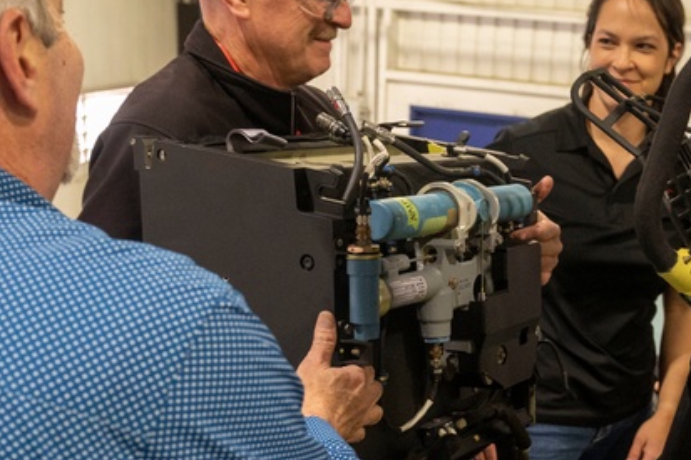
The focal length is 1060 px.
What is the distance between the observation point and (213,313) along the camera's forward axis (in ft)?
3.09

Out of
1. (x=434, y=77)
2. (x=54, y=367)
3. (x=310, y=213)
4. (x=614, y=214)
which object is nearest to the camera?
(x=54, y=367)

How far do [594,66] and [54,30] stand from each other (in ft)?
6.32

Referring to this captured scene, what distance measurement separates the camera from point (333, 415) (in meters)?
1.40

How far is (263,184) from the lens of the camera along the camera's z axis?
5.04ft

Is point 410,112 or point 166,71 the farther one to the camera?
point 410,112

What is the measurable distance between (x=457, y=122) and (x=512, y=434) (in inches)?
245

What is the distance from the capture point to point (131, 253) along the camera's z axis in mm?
960

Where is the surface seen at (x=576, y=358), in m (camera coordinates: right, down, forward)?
(0.61, 0.34, 2.76)

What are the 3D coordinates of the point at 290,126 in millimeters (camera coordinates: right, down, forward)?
(-110, -208, 2226)

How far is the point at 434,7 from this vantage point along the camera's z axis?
309 inches

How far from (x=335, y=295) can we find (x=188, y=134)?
65 cm

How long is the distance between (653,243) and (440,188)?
1.08 ft

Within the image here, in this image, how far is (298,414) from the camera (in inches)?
41.1

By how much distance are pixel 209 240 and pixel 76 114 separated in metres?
0.50

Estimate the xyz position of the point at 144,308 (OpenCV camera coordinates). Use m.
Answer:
(-0.17, 0.07, 0.91)

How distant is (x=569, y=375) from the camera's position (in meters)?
2.75

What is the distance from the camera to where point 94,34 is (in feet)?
24.2

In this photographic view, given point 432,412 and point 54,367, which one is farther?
point 432,412

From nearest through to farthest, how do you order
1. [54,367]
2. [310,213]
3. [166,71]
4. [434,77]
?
[54,367] < [310,213] < [166,71] < [434,77]

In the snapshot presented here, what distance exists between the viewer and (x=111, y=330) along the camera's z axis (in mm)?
897

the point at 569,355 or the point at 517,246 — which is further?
the point at 569,355

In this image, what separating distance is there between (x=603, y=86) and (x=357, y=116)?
58cm
